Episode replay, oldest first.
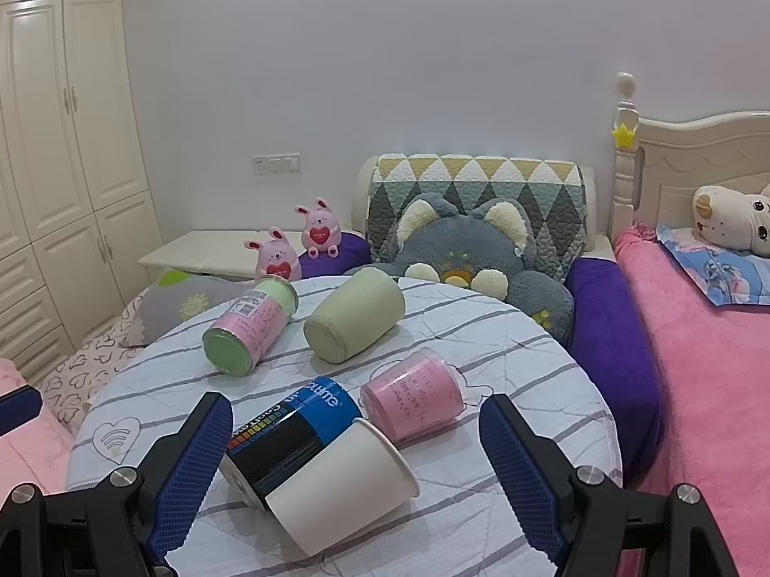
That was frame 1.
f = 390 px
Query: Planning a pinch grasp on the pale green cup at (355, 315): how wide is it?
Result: Somewhere near 7.1 centimetres.
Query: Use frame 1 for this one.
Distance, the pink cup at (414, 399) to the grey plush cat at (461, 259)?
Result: It's about 68.9 centimetres.
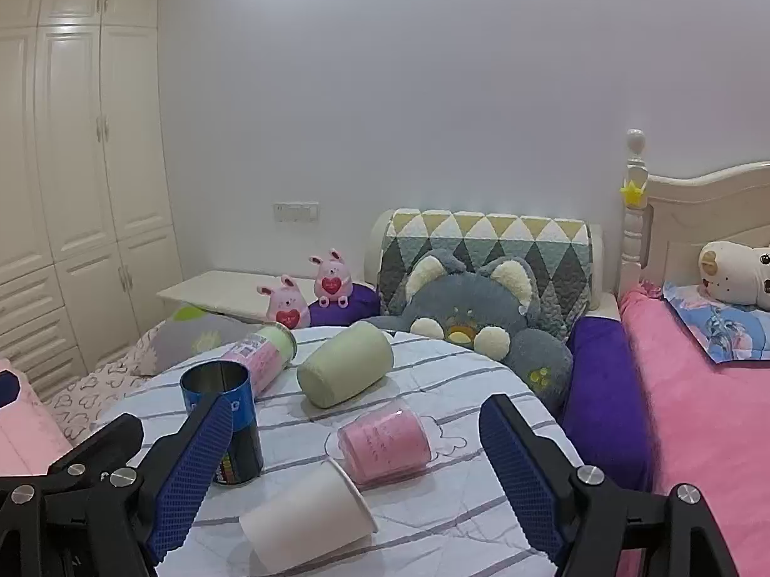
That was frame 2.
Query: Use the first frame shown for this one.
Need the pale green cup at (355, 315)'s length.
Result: 11.8 centimetres, roughly.
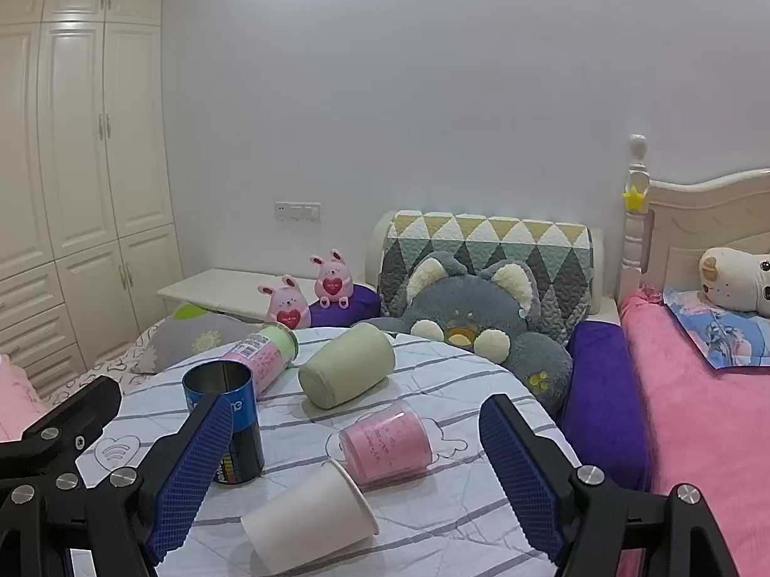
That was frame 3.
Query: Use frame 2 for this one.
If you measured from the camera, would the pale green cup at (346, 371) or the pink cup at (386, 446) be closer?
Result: It's the pink cup.
